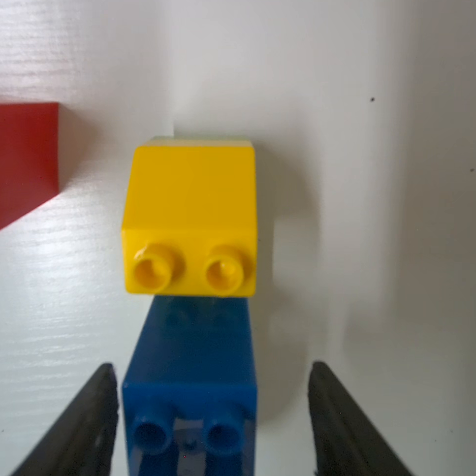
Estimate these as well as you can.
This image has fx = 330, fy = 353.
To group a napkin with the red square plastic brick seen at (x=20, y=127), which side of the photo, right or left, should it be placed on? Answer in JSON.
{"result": "left"}
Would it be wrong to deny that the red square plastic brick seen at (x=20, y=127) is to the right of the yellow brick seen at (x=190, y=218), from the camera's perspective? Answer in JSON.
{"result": "no"}
